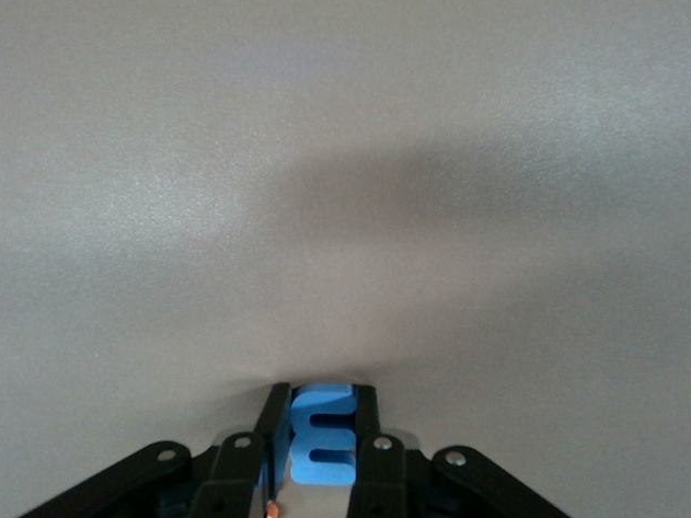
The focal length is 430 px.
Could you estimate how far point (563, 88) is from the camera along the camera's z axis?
0.466 ft

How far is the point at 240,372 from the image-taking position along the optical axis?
15.7 cm

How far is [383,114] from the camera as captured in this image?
144mm

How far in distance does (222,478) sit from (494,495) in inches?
2.55

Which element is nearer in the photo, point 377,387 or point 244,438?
point 244,438

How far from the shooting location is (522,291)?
152 millimetres

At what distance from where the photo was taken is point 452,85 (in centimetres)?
14.2

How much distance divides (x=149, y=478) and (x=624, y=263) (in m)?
0.164

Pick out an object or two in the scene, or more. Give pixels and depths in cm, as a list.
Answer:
- blue letter (324,438): 14.9 cm

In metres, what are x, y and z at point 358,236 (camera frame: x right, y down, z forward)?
(0.005, -0.008, 0.150)

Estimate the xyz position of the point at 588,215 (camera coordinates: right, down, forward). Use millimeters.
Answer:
(86, -15, 148)

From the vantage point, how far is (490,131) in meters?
0.144

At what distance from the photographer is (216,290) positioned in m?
0.153

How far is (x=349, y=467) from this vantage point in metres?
0.149

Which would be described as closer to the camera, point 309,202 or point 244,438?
point 244,438

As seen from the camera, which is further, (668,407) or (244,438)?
(668,407)

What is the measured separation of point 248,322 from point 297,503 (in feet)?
0.247

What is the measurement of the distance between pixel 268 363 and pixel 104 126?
101 millimetres
